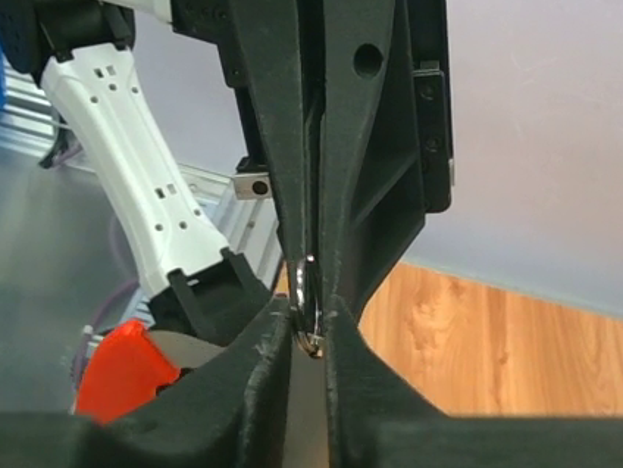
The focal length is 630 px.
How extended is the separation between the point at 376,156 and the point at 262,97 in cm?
4.3

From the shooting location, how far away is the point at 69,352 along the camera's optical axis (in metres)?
0.581

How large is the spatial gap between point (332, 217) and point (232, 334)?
32.2cm

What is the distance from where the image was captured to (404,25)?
7.09 inches

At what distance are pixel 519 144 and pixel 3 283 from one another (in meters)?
0.564

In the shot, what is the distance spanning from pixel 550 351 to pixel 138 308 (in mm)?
448

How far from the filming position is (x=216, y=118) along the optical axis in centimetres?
79.0

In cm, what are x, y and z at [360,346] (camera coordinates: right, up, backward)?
(0.9, -1.9, -11.0)

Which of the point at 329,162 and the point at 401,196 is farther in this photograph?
the point at 401,196

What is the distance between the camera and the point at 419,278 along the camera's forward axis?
74.7 centimetres

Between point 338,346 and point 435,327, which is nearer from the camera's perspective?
point 338,346

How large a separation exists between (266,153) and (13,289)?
0.533 m

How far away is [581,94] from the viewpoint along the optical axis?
0.662 metres

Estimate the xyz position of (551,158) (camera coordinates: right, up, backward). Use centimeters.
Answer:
(27.6, 8.7, -71.3)

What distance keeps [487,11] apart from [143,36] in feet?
1.276

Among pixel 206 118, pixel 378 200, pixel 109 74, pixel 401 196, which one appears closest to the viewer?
pixel 378 200

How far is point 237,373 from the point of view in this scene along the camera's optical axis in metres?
0.096

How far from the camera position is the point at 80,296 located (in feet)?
2.064

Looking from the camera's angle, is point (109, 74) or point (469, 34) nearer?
point (109, 74)

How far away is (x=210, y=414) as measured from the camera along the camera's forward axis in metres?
0.080

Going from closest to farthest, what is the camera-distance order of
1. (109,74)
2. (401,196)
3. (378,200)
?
(378,200), (401,196), (109,74)

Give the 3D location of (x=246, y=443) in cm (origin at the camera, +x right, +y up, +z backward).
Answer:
(-0.7, -2.2, -6.8)

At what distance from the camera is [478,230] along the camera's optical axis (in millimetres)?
793
